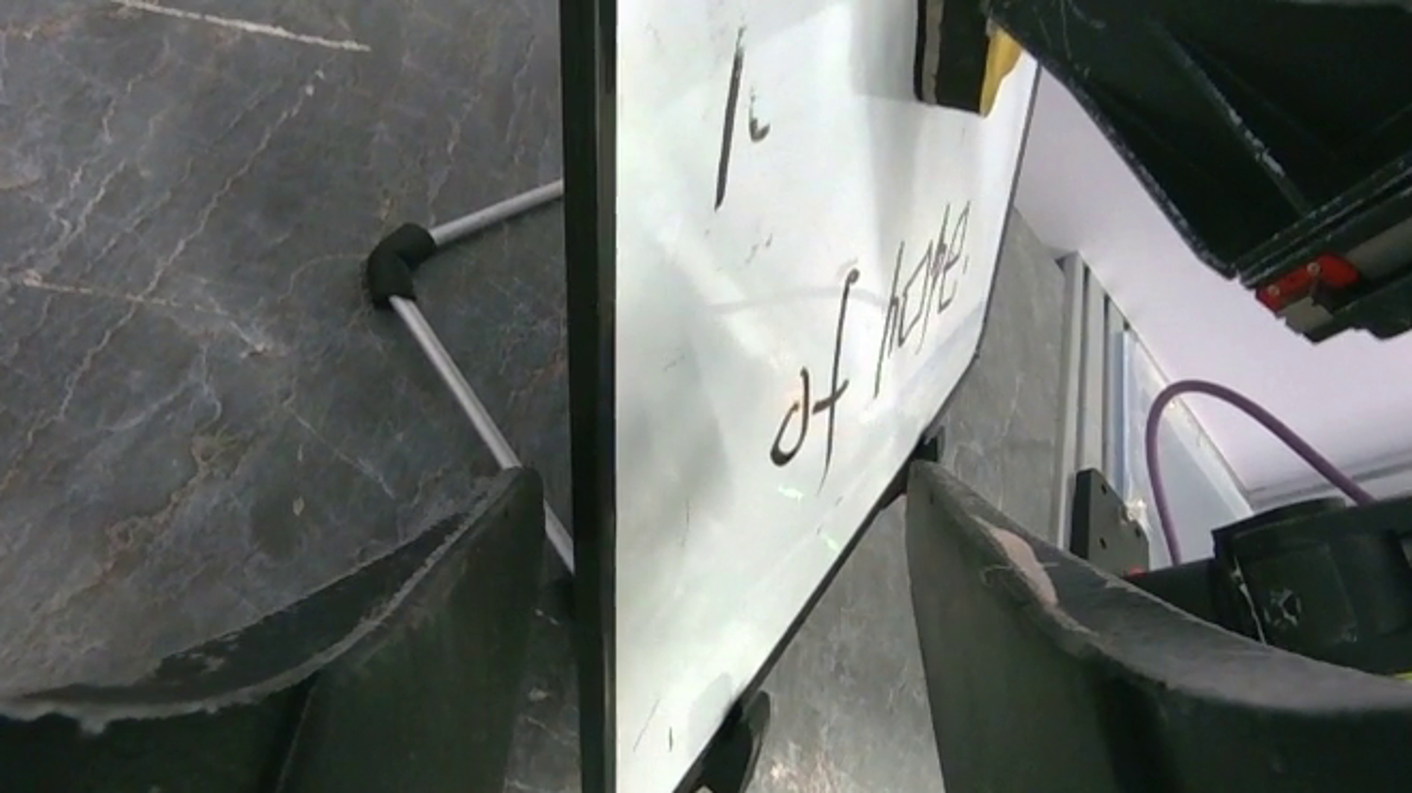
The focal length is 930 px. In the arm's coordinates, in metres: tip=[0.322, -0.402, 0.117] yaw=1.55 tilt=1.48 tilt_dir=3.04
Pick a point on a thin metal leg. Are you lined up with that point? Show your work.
Thin metal leg: pixel (426, 336)
Going straight down, the gripper lands at: (660, 515)
Error right in the picture ≈ -0.014 m
Error up in the picture ≈ 0.075 m
Picture right, in the arm's axes = (cos(yaw), sin(yaw)) = (cos(1.55), sin(1.55)) = (0.021, 1.000)
Picture up, in the arm's axes = (-sin(yaw), cos(yaw)) = (-1.000, 0.021)
Move = error right × picture right + error up × picture up = -0.014 × (0.021, 1.000) + 0.075 × (-1.000, 0.021) = (-0.075, -0.012) m
New position = tip + move = (0.322, -0.402) + (-0.075, -0.012) = (0.247, -0.414) m
Length of the move = √((-0.075)² + (-0.012)²) = 0.076 m
Lined up (within 0.02 m)? 0.076 ≥ 0.02, so no
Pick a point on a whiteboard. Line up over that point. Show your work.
Whiteboard: pixel (790, 197)
Going straight down, the gripper lands at: (660, 515)
Error right in the picture ≈ 0.006 m
Error up in the picture ≈ 0.057 m
Picture right, in the arm's axes = (cos(yaw), sin(yaw)) = (cos(1.55), sin(1.55)) = (0.021, 1.000)
Picture up, in the arm's axes = (-sin(yaw), cos(yaw)) = (-1.000, 0.021)
Move = error right × picture right + error up × picture up = 0.006 × (0.021, 1.000) + 0.057 × (-1.000, 0.021) = (-0.057, 0.007) m
New position = tip + move = (0.322, -0.402) + (-0.057, 0.007) = (0.265, -0.395) m
Length of the move = √((-0.057)² + 0.007²) = 0.057 m
Lined up already (within 0.02 m)? 0.057 ≥ 0.02, so no
